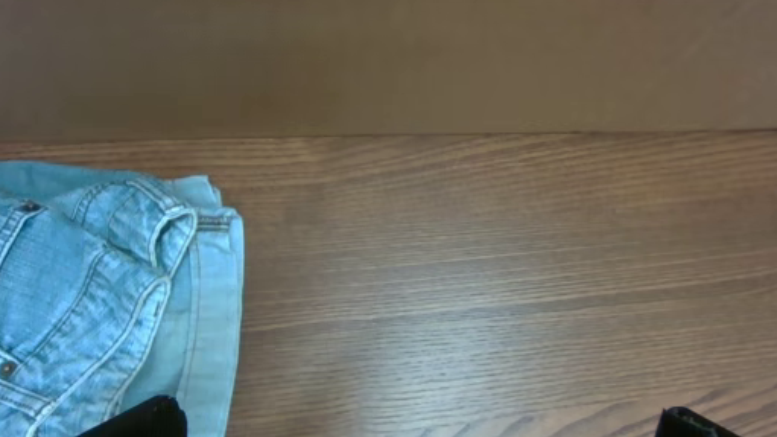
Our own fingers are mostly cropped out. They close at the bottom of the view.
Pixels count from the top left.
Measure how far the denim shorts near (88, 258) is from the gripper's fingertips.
about 12.5 inches
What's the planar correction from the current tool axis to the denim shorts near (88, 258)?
left 8.7 inches; down 3.0 inches
